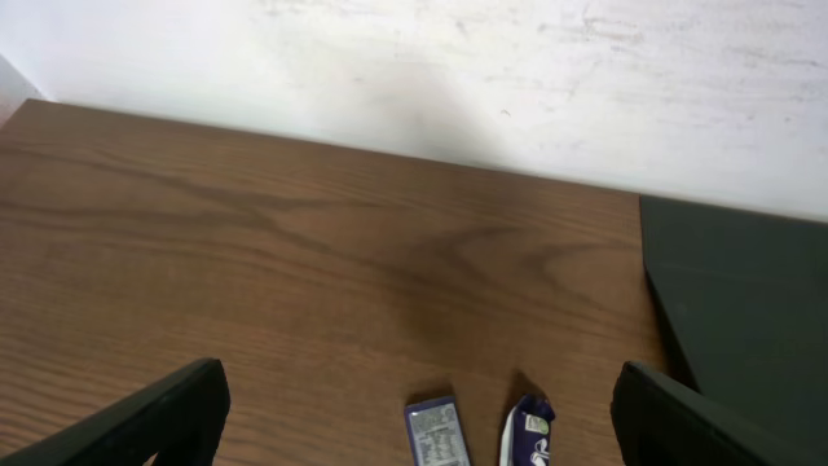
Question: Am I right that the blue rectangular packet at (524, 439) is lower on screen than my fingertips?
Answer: Yes.

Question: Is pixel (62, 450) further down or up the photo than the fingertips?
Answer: Down.

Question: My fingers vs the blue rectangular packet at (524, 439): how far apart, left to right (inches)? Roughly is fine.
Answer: Right: 3 inches.

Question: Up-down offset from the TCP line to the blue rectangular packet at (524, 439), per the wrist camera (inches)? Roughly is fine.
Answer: Down: 8 inches.

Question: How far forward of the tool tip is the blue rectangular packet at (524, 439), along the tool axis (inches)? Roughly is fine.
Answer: 5 inches.

